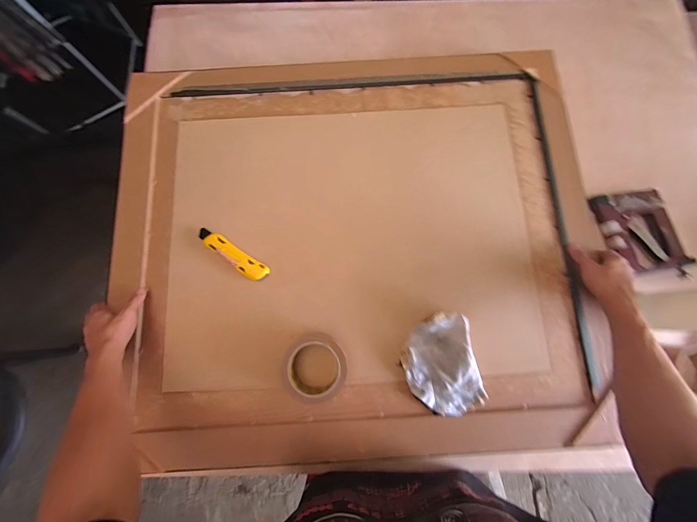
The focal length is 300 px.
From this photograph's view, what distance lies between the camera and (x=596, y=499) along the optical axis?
118.7 cm

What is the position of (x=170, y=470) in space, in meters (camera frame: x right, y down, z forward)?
(-0.282, 0.334, 0.474)

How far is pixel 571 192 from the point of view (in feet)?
1.842

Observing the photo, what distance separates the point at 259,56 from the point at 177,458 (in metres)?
0.815

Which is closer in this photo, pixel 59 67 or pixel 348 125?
pixel 348 125

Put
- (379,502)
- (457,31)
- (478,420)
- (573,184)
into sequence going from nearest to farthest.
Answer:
(379,502), (478,420), (573,184), (457,31)

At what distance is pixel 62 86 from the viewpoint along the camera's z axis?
1270 millimetres

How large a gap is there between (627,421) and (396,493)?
29.9 centimetres

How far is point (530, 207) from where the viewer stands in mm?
560

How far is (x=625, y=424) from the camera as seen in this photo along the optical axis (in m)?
0.355

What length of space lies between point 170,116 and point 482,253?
67.8cm

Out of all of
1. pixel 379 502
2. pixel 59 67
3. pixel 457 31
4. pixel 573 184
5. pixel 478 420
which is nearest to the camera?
pixel 379 502

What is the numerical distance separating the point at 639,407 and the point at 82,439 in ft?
2.056

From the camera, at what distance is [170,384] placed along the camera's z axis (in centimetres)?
50.6

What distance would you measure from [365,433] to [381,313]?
0.195 metres

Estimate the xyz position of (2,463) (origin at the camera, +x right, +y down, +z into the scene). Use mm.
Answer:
(-1511, 883, 1302)

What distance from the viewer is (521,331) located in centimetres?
52.5

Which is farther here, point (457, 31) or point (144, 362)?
point (457, 31)

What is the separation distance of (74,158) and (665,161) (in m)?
2.327

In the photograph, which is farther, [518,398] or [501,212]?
[501,212]

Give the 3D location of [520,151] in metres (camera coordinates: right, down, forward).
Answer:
(0.340, -0.216, 0.588)

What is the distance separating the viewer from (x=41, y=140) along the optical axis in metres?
1.444

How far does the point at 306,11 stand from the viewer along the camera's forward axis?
705 millimetres
